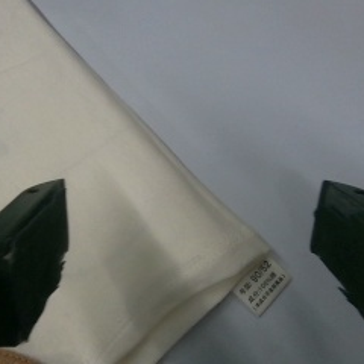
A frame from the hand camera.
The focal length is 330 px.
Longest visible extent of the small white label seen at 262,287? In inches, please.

Probably 0.7 inches.

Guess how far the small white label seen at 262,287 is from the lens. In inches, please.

Approximately 4.7 inches.

